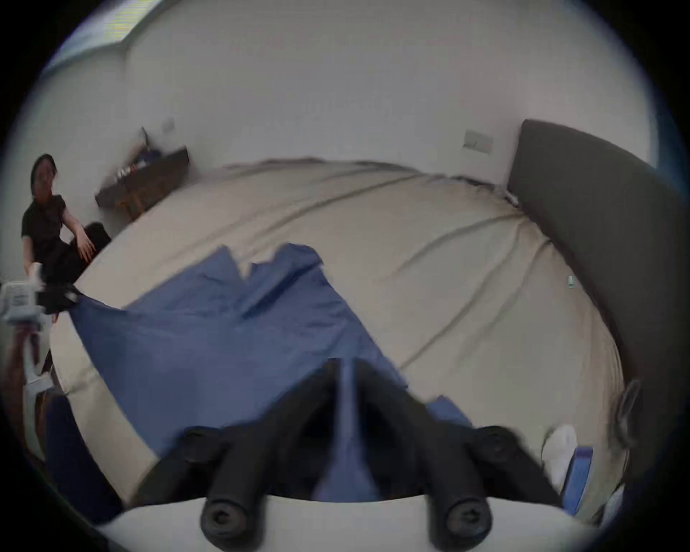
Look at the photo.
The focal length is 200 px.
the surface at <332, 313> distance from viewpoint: 315 millimetres
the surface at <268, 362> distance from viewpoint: 252 millimetres
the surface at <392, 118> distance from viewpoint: 842 millimetres
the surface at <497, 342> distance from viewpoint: 279 millimetres
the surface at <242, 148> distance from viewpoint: 1063 millimetres
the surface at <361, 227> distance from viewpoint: 496 millimetres
